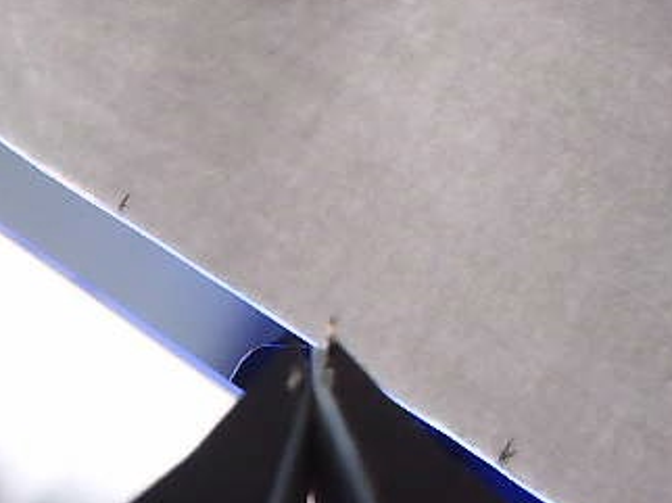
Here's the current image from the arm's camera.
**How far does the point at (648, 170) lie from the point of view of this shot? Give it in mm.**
approximately 377 mm

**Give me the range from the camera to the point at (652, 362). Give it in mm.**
approximately 365 mm

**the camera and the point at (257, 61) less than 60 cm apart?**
yes

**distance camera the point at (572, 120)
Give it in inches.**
approximately 15.4 in

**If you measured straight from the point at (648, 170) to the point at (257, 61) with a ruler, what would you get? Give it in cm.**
approximately 18.7 cm

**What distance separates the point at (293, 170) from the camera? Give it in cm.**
approximately 43.3 cm

